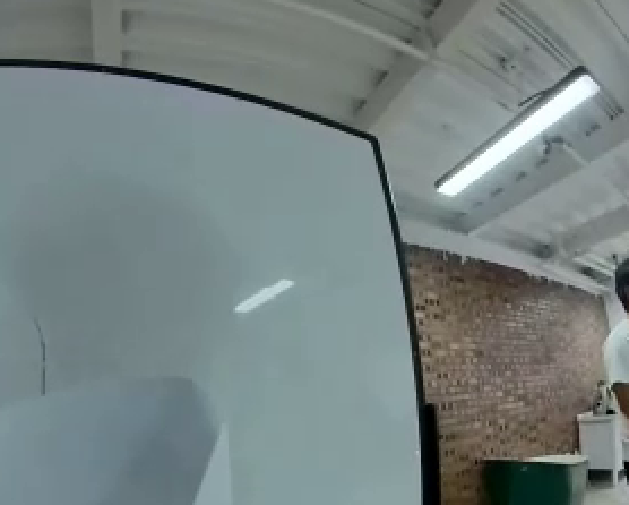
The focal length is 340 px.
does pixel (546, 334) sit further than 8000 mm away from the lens no
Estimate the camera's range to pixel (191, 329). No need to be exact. 387 mm
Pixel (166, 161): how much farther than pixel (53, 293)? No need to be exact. 164 mm
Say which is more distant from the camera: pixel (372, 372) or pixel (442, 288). pixel (442, 288)
